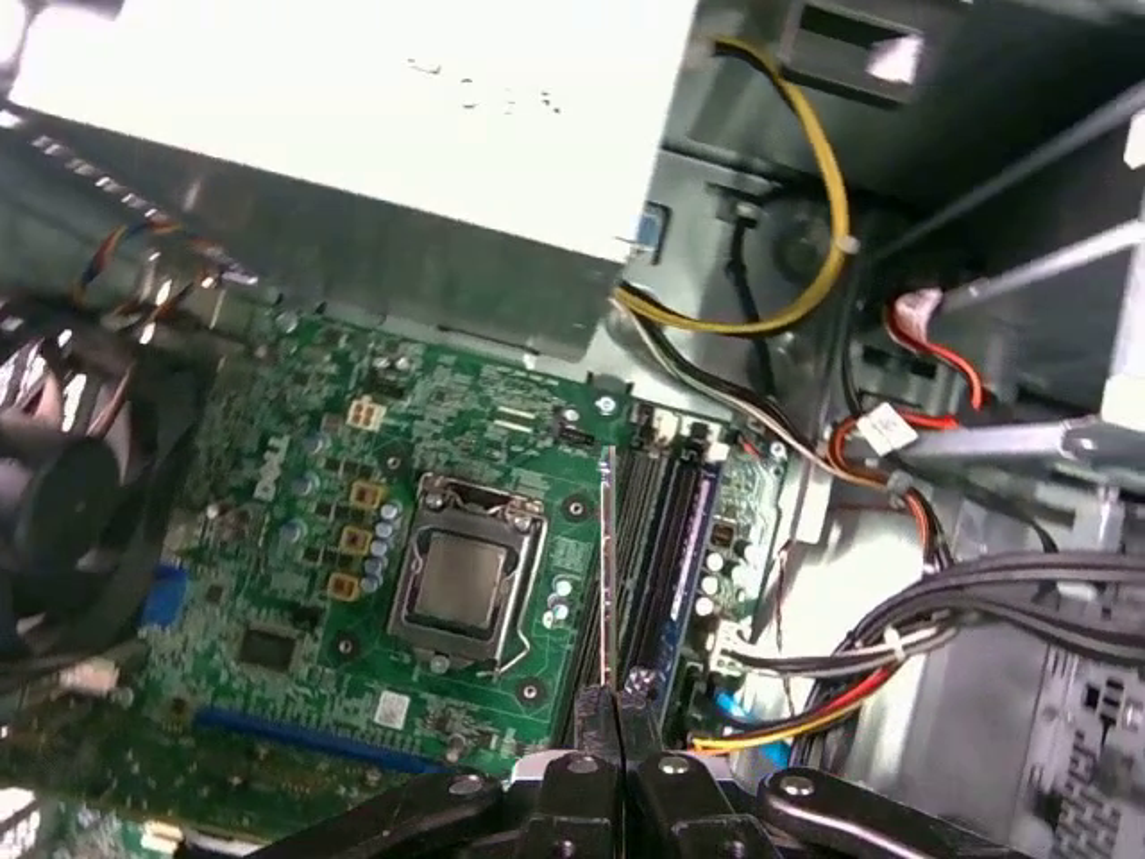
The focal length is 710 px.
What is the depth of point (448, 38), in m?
0.146
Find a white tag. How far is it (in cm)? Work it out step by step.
Pixel: (884, 428)
Opposite edges: (872, 411), (900, 448)
Apparent size = sqrt((900 - 872)^2 + (448 - 411)^2) = 46 px
True size ≈ 1.5 cm
Distance from the camera = focal length * true size / apparent size = 710 * 1.5 / 46 = 23.2 cm
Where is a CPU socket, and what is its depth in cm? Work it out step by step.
Pixel: (474, 544)
Opposite edges: (447, 656), (487, 487)
Apparent size = sqrt((487 - 447)^2 + (656 - 487)^2) = 174 px
True size ≈ 6.8 cm
Distance from the camera = focal length * true size / apparent size = 710 * 6.8 / 174 = 27.7 cm
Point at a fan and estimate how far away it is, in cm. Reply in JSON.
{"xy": [101, 410], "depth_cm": 19.0}
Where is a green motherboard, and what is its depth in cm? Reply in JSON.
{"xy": [367, 612], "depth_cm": 28.1}
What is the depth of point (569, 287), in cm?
17.7
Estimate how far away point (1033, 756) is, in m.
0.310
